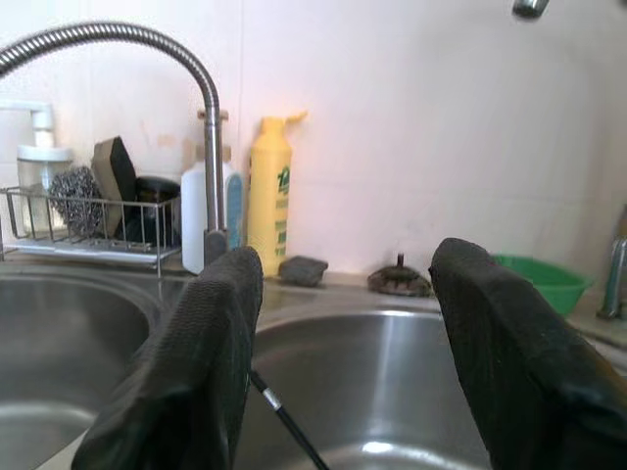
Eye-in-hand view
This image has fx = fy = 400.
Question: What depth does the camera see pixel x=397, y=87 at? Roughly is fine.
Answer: About 0.48 meters

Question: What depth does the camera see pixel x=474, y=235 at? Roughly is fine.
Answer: About 0.51 meters

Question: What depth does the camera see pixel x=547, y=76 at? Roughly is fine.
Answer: About 0.47 meters

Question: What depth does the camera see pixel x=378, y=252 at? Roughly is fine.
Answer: About 0.52 meters

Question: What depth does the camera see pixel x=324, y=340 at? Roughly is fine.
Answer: About 0.39 meters

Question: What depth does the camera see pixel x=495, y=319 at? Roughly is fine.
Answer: About 0.07 meters

